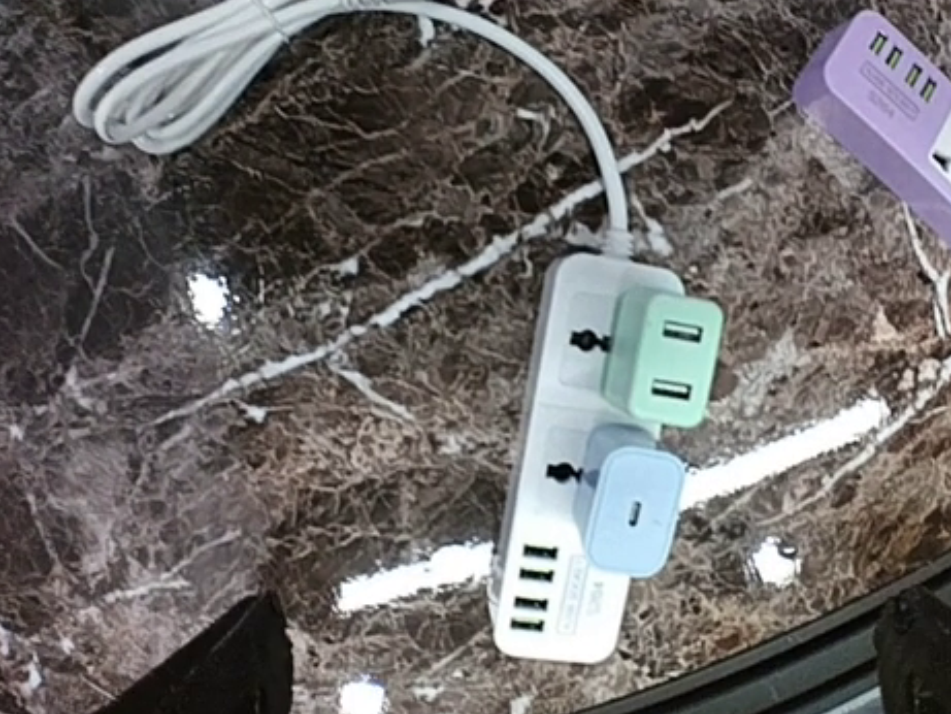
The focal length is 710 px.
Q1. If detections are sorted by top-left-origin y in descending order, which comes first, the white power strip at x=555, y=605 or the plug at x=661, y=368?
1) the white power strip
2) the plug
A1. 1

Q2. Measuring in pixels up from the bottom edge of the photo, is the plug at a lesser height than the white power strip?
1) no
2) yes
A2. 1

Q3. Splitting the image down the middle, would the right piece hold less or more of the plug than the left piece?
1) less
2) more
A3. 2

